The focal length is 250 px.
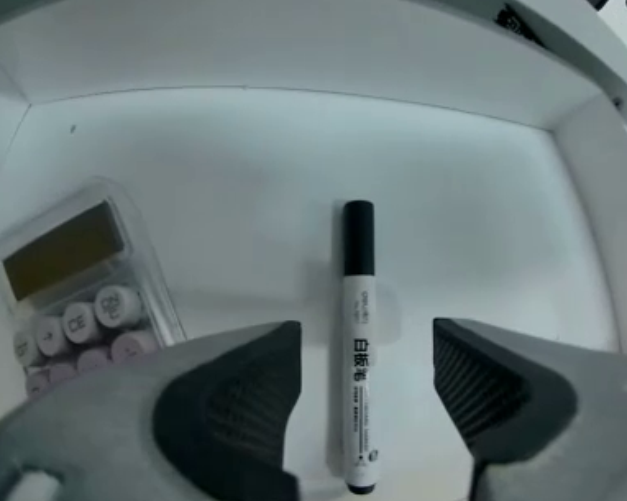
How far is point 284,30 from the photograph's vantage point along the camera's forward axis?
0.11m

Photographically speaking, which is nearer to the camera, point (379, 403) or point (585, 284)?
point (379, 403)

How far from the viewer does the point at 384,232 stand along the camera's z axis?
0.14 meters

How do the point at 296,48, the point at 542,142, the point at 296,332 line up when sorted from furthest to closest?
the point at 542,142 → the point at 296,48 → the point at 296,332

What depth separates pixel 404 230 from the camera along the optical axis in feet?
0.47

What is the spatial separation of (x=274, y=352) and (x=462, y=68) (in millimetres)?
208

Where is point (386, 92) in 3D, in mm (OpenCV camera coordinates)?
(52, -118, 156)

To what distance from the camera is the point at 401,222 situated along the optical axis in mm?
144

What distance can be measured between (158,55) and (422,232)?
20.3 cm

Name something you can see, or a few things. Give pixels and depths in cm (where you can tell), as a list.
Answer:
- calculator (76, 289)
- white marker pen (356, 332): 12.4 cm

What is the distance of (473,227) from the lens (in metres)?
0.15

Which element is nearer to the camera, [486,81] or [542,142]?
[486,81]

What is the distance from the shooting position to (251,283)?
13.1cm

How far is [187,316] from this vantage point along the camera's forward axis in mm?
125

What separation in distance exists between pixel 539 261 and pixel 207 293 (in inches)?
9.10

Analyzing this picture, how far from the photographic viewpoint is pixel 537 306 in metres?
0.14

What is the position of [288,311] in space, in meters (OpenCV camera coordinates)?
(-0.013, 0.031, 0.131)

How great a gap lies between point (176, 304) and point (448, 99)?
0.774 ft
